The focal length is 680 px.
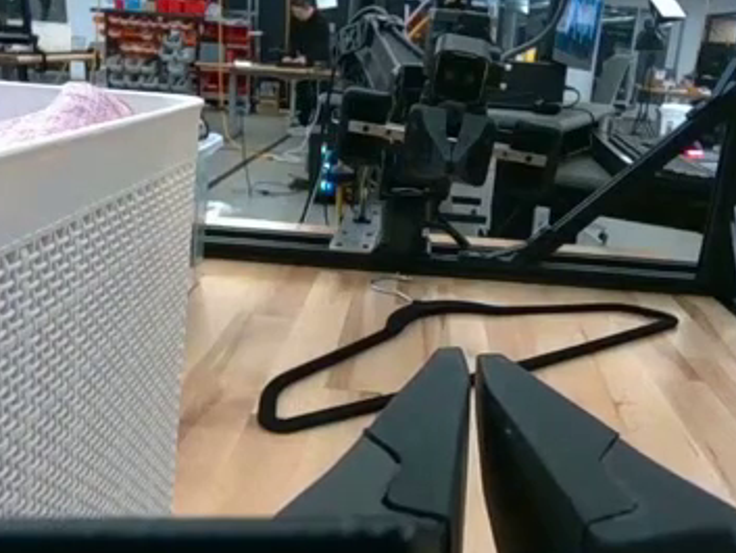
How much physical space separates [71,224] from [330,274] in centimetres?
54.5

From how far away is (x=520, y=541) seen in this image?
80 millimetres

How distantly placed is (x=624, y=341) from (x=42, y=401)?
21.52 inches

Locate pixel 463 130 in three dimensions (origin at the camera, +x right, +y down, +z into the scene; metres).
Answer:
(0.084, -0.127, 0.582)

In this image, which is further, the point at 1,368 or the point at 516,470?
the point at 1,368

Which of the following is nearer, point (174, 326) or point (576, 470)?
point (576, 470)

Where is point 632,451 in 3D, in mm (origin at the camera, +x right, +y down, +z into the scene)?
(28, 18, 69)

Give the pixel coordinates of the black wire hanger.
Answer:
(457,337)

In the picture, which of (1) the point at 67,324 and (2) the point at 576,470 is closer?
(2) the point at 576,470

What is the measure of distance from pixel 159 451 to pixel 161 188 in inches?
5.01

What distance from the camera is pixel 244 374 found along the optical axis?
0.537 meters

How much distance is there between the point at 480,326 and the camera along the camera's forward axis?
2.132ft

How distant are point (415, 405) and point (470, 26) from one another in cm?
54.5

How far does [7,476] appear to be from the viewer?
190 millimetres

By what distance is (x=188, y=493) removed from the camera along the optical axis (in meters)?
0.404

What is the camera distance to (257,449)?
44.7cm

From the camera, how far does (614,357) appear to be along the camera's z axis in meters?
0.601

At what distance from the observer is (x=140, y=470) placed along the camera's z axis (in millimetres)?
303
